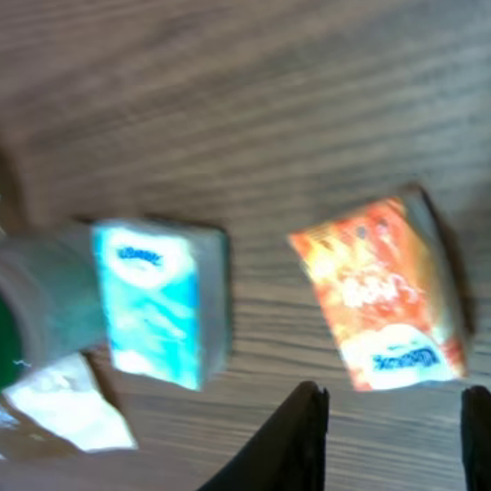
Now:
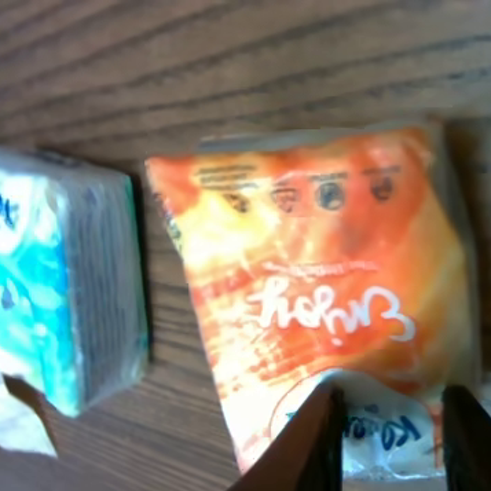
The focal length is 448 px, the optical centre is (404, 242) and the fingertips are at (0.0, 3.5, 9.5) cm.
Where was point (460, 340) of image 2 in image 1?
[440, 297]
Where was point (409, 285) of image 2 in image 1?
[407, 270]
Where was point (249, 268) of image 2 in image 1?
[337, 276]
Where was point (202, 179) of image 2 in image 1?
[310, 236]
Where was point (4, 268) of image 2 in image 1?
[147, 298]
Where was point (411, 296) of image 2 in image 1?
[409, 276]
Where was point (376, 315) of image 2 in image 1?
[397, 289]
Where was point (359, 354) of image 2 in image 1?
[395, 312]
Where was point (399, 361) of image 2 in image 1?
[414, 313]
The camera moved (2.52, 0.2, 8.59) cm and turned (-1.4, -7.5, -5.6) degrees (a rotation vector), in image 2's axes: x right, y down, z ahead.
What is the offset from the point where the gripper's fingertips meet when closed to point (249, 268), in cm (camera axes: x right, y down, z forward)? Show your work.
In image 1: (337, 276)
Lens distortion: small
Corrected for the turn = (337, 276) rotated by (1.4, 7.5, 5.6) degrees = (394, 261)
Disparity in x = 394 − 249 = 145 px
Pixels from centre = 394 − 404 = -10 px
Depth = (focal length × move right − pixels from centre × move ahead) / disparity = (448 × 2.52 − (-10) × 8.59) / 145 = (1128.96 − (-85.9)) / 145 = 1214.86 / 145 = 8.4 cm
Right of the camera = (x − centre x) × depth / focal length = (249 − 404) × 8.4 / 448 = -2.9 cm
Down from the camera = (y − centre y) × depth / focal length = (268 − 242) × 8.4 / 448 = 0.5 cm
Offset = (right, down, depth) − fingertips = (-2.9, 0.5, 8.4) − (0.0, 3.5, 9.5) = (-2.9, -3.0, -1.1) cm
Between the fingers? no
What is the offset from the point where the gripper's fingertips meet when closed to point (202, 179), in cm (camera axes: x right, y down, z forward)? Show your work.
In image 1: (310, 236)
Lens distortion: small
Corrected for the turn = (310, 236) rotated by (1.4, 7.5, 5.6) degrees = (371, 219)
Disparity in x = 371 − 202 = 169 px
Pixels from centre = 371 − 404 = -33 px
Depth = (focal length × move right − pixels from centre × move ahead) / disparity = (448 × 2.52 − (-33) × 8.59) / 169 = (1128.96 − (-283.47)) / 169 = 1412.43 / 169 = 8.4 cm
Right of the camera = (x − centre x) × depth / focal length = (202 − 404) × 8.4 / 448 = -3.8 cm
Down from the camera = (y − centre y) × depth / focal length = (179 − 242) × 8.4 / 448 = -1.2 cm
Offset = (right, down, depth) − fingertips = (-3.8, -1.2, 8.4) − (0.0, 3.5, 9.5) = (-3.8, -4.7, -1.1) cm
Between the fingers? no
